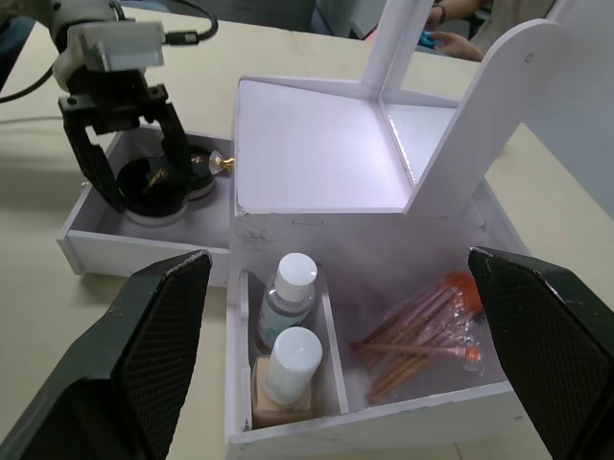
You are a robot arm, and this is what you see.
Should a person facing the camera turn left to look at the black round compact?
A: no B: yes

A

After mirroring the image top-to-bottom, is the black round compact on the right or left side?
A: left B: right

A

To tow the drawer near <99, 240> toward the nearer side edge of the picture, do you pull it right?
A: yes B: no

B

